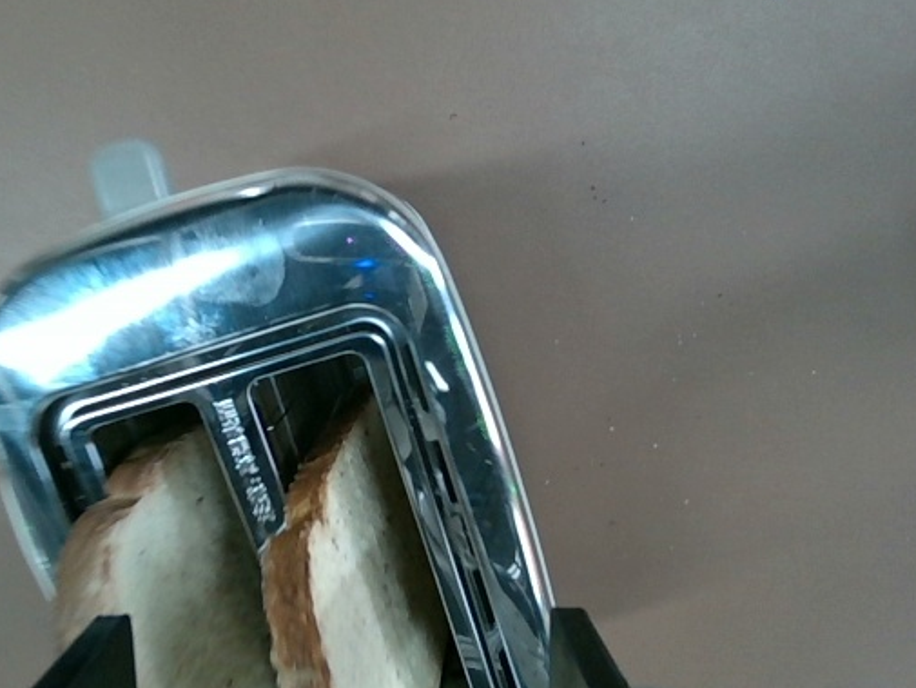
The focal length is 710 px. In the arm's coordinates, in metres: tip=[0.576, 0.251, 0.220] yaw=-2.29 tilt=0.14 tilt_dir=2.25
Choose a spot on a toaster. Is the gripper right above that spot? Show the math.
Toaster: at (233, 307)
Where the gripper would land: (361, 518)
Error right in the image ≈ -0.034 m
Error up in the image ≈ 0.068 m
Image right, in the arm's axes = (cos(yaw), sin(yaw)) = (cos(-2.29), sin(-2.29)) = (-0.659, -0.752)
Image up, in the arm's axes = (-sin(yaw), cos(yaw)) = (0.752, -0.659)
Move = error right × image right + error up × image up = -0.034 × (-0.659, -0.752) + 0.068 × (0.752, -0.659) = (0.074, -0.019) m
Target = tip + move = (0.576, 0.251) + (0.074, -0.019) = (0.650, 0.232) m
Distance to move = √(0.074² + (-0.019)²) = 0.076 m
Lined up (within 0.02 m)? 0.076 ≥ 0.02, so no
